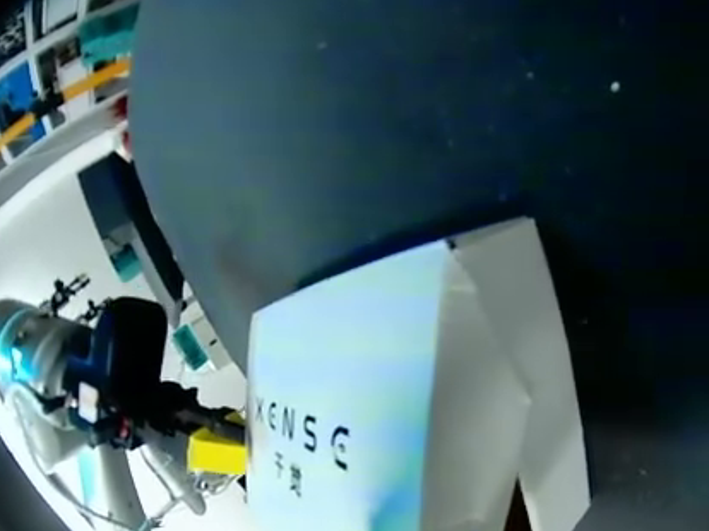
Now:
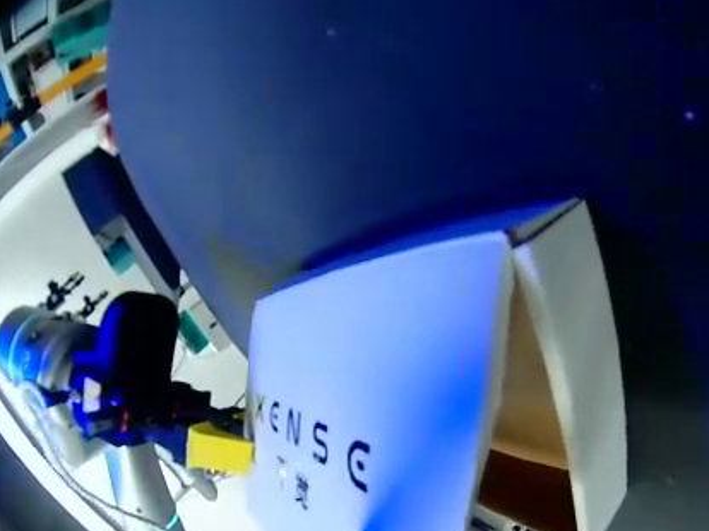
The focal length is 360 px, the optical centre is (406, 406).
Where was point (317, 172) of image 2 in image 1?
[314, 194]
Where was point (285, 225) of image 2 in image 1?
[284, 242]
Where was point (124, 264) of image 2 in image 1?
[130, 272]
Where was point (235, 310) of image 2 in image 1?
[235, 325]
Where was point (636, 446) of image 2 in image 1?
[597, 453]
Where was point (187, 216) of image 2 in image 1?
[196, 229]
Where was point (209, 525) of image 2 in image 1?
out of view
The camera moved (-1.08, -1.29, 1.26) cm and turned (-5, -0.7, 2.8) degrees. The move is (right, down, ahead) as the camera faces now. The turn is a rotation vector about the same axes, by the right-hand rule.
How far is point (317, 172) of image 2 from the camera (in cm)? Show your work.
Match in image 1: (314, 194)
Lens distortion: too large to triangulate
Estimated depth ≈ 14.4 cm
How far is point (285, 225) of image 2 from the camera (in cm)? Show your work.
Match in image 1: (284, 242)
Lens distortion: too large to triangulate
Estimated depth ≈ 20.2 cm
